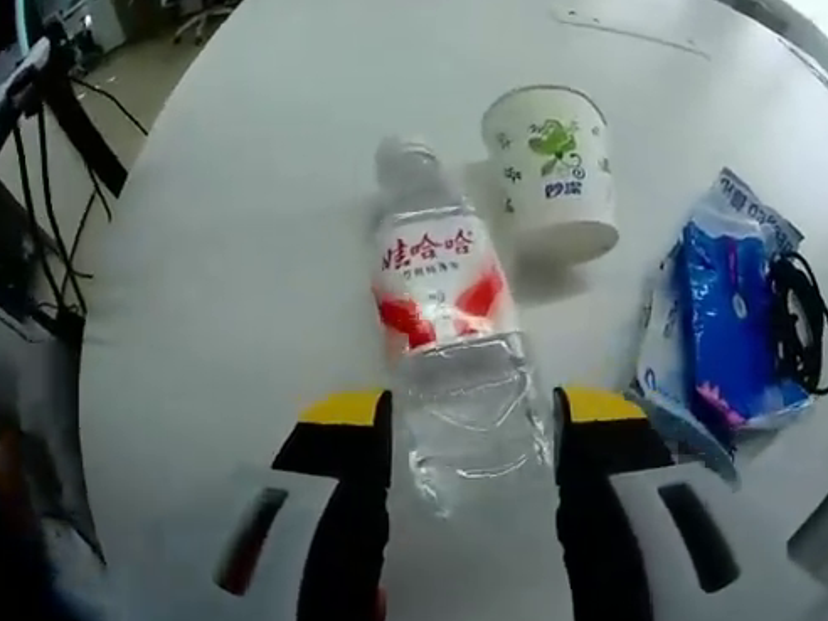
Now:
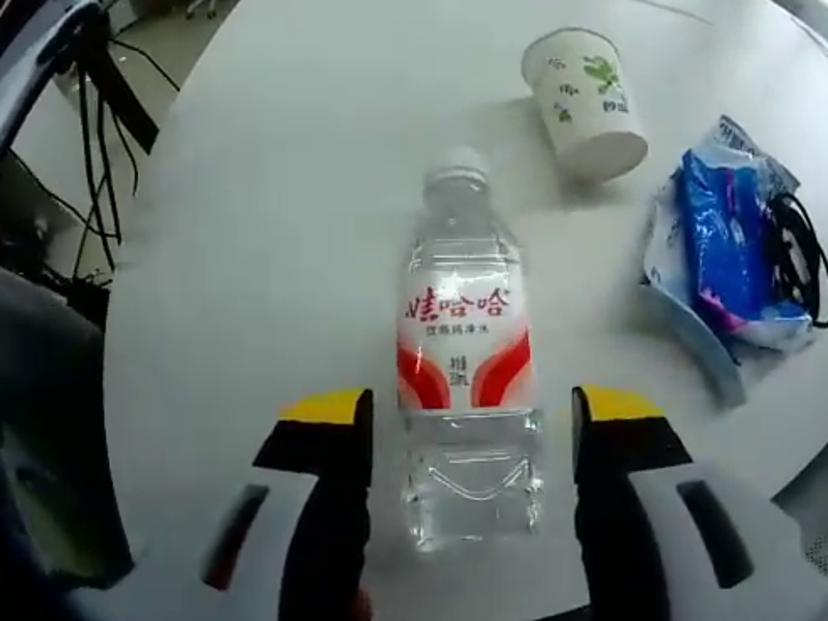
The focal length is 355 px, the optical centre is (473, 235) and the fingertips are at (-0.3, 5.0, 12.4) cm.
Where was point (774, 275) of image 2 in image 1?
[778, 353]
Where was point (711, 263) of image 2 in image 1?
[709, 349]
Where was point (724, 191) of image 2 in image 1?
[727, 261]
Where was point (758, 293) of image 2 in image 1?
[758, 373]
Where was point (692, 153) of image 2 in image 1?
[693, 226]
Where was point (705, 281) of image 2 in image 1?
[703, 373]
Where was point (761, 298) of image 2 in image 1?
[762, 378]
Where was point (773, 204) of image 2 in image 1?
[777, 267]
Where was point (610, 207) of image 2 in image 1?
[590, 296]
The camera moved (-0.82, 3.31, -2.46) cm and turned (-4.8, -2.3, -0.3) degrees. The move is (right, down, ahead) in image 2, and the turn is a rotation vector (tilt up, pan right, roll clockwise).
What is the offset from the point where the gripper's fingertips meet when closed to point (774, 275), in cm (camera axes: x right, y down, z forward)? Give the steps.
Match in image 1: (778, 353)
Lens distortion: too large to triangulate
Estimated depth: about 16.6 cm
Right of the camera: about 19.4 cm
Down from the camera: about 2.6 cm
Offset = (right, down, depth) - fingertips = (19.4, 2.6, 16.6) - (-0.3, 5.0, 12.4) = (19.7, -2.4, 4.2) cm
Between the fingers? no
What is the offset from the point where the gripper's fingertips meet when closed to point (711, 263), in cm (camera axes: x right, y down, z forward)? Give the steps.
Match in image 1: (709, 349)
Lens distortion: too large to triangulate
Estimated depth: about 17.4 cm
Right of the camera: about 13.9 cm
Down from the camera: about 1.6 cm
Offset = (right, down, depth) - fingertips = (13.9, 1.6, 17.4) - (-0.3, 5.0, 12.4) = (14.2, -3.4, 5.0) cm
Between the fingers? no
